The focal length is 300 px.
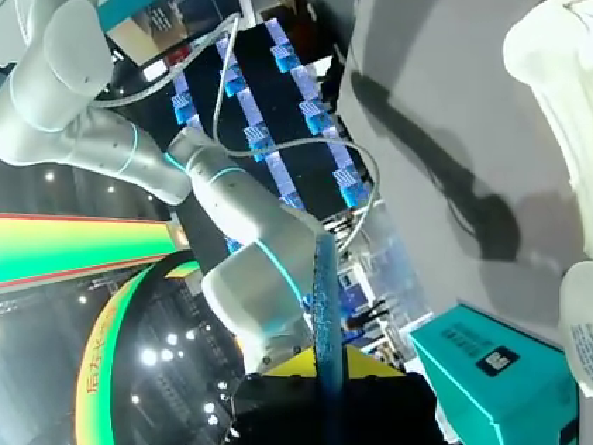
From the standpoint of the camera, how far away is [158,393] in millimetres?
4493

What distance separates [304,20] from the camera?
8.763 feet

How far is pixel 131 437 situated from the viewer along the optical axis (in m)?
2.938

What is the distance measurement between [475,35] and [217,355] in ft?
24.918

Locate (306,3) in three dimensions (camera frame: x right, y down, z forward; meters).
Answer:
(-0.004, -2.397, 2.629)

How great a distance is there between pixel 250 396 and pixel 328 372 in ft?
0.092

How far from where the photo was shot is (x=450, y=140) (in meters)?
0.372

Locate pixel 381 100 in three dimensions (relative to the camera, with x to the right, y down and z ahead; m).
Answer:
(0.158, -0.243, 0.538)

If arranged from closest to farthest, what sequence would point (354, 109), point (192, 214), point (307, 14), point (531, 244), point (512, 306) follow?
1. point (531, 244)
2. point (512, 306)
3. point (354, 109)
4. point (192, 214)
5. point (307, 14)

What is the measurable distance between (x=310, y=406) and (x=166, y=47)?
618.1 centimetres

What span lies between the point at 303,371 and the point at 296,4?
139.31 inches

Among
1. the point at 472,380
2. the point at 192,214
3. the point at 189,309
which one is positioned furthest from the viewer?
the point at 189,309

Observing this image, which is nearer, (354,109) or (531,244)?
(531,244)

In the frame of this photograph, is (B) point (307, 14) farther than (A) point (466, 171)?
Yes

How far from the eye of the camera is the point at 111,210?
5.697 metres

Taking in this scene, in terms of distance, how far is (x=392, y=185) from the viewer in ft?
2.355

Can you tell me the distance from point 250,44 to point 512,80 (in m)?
2.543

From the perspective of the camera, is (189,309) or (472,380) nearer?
(472,380)

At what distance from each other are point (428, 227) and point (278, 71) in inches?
83.14

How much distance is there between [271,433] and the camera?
70mm

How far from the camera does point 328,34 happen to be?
2.553 m

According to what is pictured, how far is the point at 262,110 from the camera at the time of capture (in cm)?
219.3

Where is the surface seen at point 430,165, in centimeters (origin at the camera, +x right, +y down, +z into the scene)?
(22.6, -10.1, 47.0)
